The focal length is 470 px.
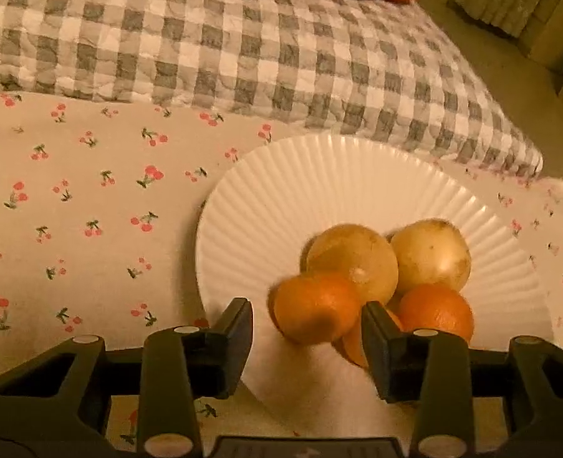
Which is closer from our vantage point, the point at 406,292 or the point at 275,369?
the point at 275,369

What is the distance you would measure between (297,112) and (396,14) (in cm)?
19.8

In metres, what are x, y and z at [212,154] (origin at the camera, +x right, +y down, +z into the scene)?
(-0.048, -0.051, 0.314)

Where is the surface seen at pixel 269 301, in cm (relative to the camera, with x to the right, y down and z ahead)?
(-0.6, 3.5, 22.8)

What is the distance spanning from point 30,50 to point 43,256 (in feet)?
0.519

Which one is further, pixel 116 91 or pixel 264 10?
pixel 264 10

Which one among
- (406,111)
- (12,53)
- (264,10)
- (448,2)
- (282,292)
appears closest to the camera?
(282,292)

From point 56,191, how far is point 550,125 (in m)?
1.766

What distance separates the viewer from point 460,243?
0.843 feet

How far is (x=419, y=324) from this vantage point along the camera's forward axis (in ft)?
0.728

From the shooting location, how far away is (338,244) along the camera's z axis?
23.9 cm

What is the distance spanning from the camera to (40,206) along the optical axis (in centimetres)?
25.0

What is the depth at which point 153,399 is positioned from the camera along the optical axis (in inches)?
3.00

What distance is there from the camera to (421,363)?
10.3cm

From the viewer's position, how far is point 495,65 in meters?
1.758

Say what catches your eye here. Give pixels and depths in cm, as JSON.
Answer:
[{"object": "grey checked cushion", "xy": [196, 46], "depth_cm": 32.0}, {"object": "white ribbed plate", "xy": [321, 183], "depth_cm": 28.5}, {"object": "orange", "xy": [318, 308], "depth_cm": 20.7}]

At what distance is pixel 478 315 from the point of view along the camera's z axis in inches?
10.46

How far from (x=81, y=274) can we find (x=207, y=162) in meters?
0.119
